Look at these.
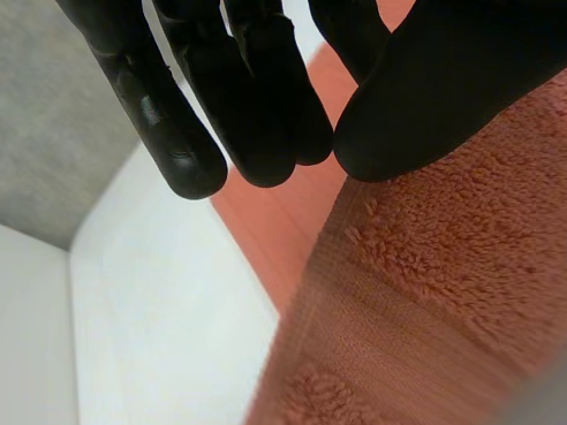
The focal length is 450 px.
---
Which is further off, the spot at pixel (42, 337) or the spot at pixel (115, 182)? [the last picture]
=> the spot at pixel (115, 182)
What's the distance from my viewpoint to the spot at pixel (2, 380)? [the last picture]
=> about 43.3 cm
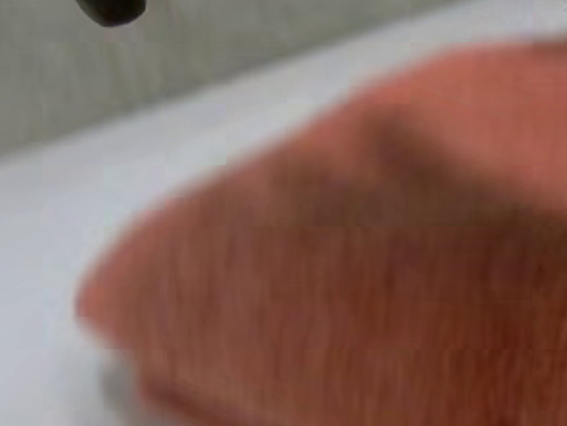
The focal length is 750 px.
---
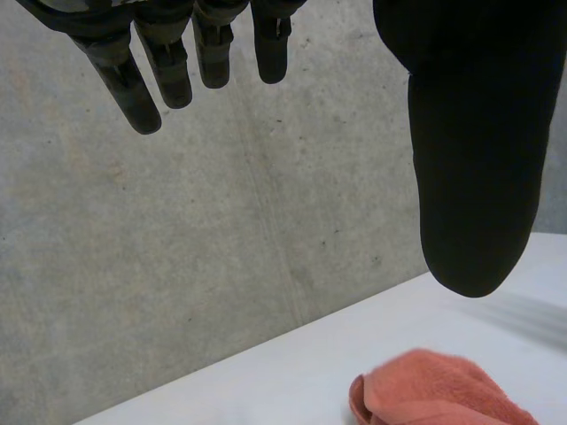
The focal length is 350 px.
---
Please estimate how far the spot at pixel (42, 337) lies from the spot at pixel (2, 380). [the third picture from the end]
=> about 7.6 cm
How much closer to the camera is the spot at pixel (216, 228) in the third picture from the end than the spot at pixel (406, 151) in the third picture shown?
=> 38.8 cm
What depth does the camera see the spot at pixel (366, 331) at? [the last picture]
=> about 64.9 cm
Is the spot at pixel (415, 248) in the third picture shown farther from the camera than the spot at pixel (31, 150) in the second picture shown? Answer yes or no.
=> yes
